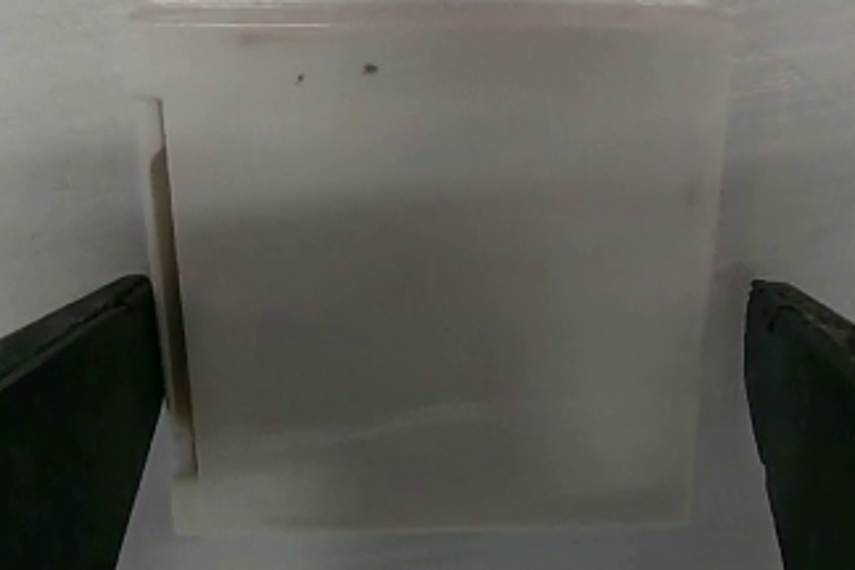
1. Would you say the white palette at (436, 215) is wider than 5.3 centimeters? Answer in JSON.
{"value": true}
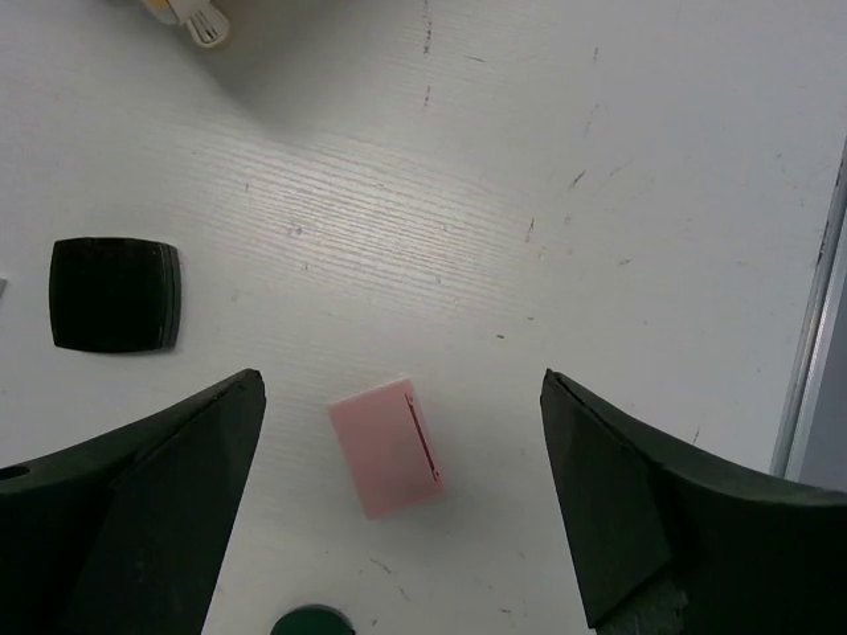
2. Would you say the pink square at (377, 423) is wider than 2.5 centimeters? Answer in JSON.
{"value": true}
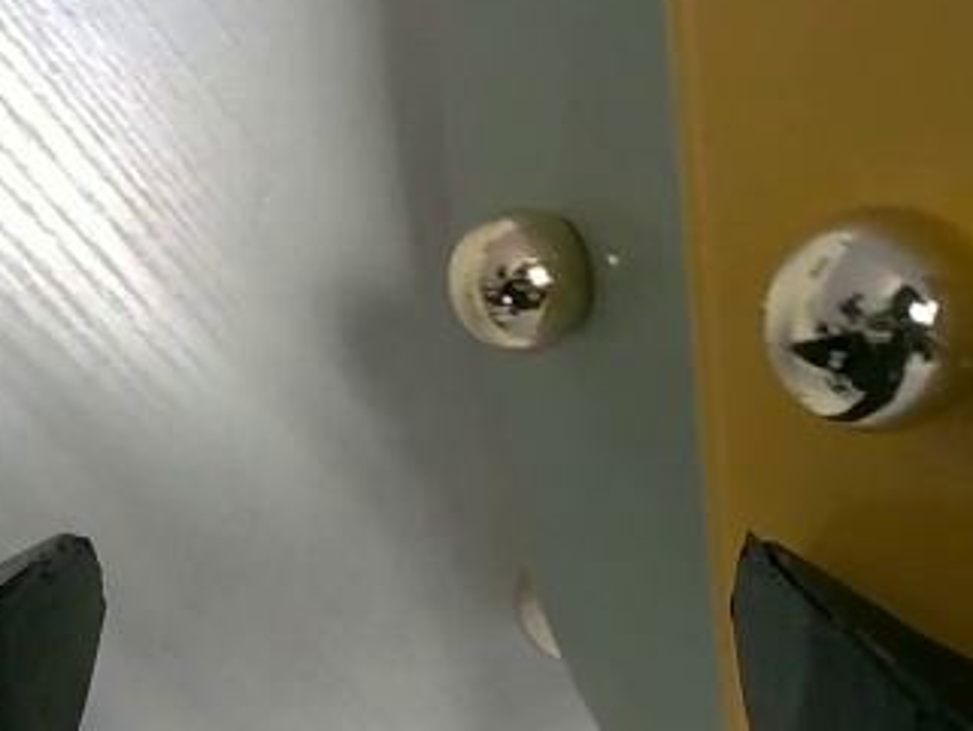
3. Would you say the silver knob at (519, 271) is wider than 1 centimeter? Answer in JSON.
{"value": true}
